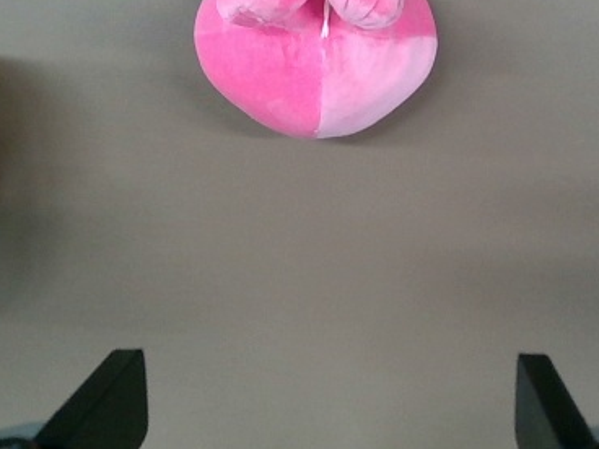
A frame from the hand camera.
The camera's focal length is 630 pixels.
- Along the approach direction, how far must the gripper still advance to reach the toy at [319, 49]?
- approximately 274 mm
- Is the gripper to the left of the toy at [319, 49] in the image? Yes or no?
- no
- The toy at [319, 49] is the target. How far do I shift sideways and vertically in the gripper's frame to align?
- left 27 mm, up 90 mm
